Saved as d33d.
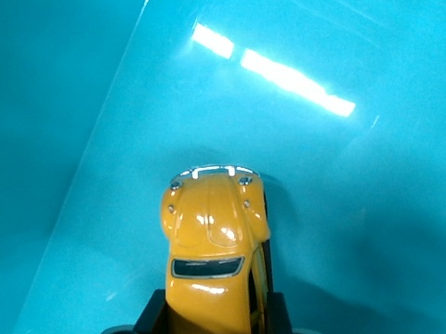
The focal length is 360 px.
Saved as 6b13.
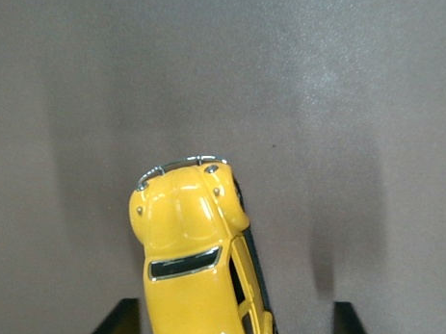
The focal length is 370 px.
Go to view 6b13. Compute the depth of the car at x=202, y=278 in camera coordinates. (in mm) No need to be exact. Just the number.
140

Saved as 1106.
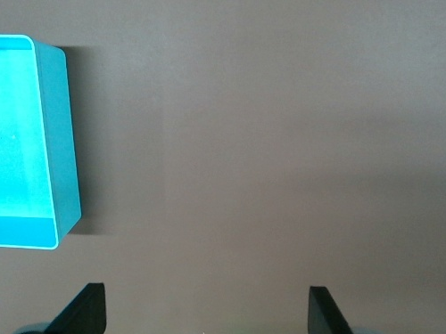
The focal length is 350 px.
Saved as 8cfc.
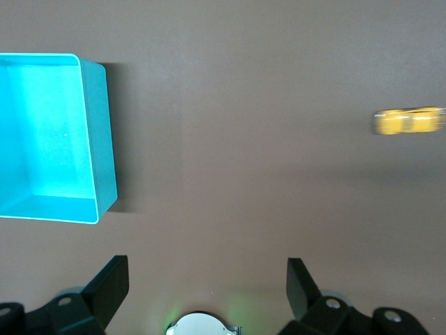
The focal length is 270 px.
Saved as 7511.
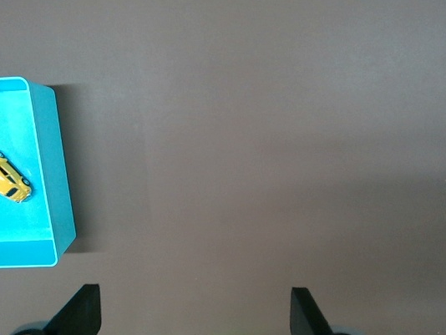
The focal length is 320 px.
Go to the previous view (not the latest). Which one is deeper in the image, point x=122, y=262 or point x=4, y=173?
point x=4, y=173

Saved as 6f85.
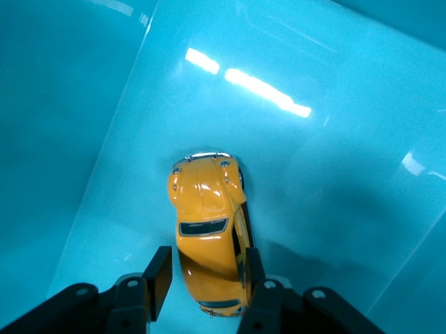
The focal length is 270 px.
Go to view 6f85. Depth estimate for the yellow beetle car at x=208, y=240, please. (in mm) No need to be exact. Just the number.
153

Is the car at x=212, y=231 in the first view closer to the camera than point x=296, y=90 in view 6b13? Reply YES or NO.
YES

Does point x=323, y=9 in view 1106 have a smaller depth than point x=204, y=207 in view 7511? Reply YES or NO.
YES

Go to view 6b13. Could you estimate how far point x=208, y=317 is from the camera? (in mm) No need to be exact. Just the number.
139

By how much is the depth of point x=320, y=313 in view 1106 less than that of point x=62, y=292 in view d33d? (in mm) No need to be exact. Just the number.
99

